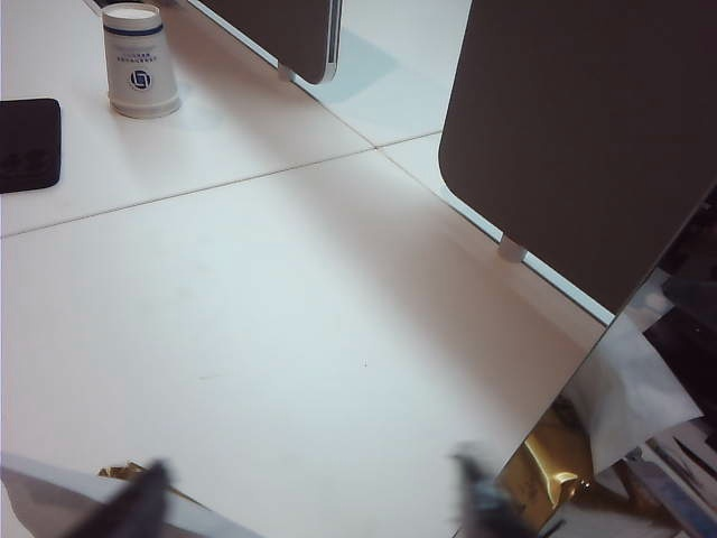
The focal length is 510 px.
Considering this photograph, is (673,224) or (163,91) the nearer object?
(673,224)

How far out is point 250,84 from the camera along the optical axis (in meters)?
0.632

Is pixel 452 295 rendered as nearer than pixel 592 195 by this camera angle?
No

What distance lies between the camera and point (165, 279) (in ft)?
1.199

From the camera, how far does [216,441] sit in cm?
27.8

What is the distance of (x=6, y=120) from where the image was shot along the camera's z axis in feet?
1.578

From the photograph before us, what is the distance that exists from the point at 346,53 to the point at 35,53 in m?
0.403

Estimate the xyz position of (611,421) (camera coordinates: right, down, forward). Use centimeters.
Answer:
(8.6, 5.4, 17.9)

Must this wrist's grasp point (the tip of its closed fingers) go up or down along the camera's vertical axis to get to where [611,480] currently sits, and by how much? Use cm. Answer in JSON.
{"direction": "down", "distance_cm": 4.0}

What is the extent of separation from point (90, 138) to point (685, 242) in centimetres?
51.2

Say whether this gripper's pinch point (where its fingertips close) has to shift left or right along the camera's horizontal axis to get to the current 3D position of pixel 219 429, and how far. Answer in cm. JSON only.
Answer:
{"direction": "left", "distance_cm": 7.2}

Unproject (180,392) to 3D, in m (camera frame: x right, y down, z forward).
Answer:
(-0.107, 0.073, 0.298)

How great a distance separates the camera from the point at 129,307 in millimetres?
343

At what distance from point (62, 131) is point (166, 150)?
106mm

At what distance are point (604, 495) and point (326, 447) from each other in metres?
0.145

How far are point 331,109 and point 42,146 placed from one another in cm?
29.9

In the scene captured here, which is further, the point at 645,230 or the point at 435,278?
the point at 435,278

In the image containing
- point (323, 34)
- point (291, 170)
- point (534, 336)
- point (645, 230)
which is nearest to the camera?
point (645, 230)

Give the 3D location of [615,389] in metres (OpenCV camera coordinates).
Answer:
(0.086, 0.042, 0.175)

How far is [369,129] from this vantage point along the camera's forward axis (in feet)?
1.888

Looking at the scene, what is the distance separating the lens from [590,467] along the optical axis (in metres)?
0.189

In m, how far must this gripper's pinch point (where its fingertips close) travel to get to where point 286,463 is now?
0.193

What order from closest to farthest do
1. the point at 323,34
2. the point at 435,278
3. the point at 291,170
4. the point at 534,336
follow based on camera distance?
1. the point at 534,336
2. the point at 435,278
3. the point at 291,170
4. the point at 323,34

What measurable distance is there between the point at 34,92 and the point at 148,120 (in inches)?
5.49

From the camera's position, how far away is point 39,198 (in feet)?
1.371

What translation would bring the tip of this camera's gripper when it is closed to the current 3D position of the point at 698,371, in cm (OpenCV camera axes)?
(11.0, -0.6, 5.9)

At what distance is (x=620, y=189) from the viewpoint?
31.4cm
